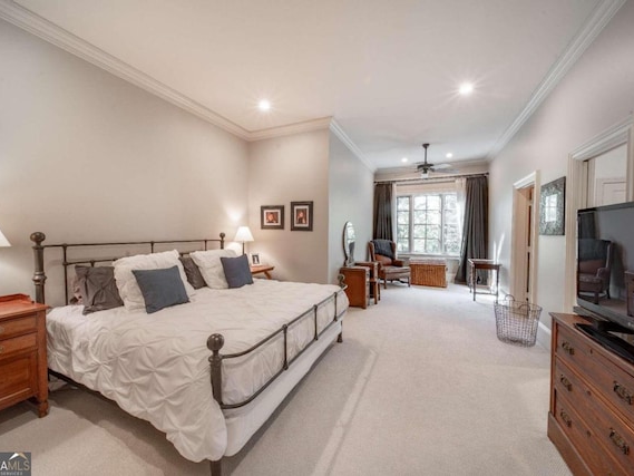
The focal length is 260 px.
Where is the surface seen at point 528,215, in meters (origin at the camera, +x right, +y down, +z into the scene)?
(3.52, -0.37, 4.37)

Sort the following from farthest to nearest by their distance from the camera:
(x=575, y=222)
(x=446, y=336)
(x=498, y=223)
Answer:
(x=498, y=223), (x=446, y=336), (x=575, y=222)

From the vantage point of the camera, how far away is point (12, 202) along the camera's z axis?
84.5 inches

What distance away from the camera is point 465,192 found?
665 centimetres

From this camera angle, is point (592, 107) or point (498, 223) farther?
point (498, 223)

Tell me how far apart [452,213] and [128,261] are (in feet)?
23.3

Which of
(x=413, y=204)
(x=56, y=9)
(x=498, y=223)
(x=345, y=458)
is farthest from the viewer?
(x=413, y=204)

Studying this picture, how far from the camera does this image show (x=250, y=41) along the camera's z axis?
246cm

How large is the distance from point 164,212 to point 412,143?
15.2 ft

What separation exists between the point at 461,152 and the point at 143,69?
6.03m

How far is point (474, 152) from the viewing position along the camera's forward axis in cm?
595

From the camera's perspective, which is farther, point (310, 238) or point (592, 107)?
point (310, 238)

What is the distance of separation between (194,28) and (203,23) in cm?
11

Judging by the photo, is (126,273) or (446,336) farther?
(446,336)

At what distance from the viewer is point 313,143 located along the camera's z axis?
431cm

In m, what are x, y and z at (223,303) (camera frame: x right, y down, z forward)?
(-0.87, 0.61, 2.42)

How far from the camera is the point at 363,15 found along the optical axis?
215cm

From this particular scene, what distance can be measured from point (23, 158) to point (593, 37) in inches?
195

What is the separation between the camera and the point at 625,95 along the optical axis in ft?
6.29

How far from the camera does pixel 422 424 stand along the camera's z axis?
75.5 inches

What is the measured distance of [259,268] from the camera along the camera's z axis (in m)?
4.24

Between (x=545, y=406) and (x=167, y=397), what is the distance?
9.17 ft

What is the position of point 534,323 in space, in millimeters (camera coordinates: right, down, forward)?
(2668, 1055, 3226)
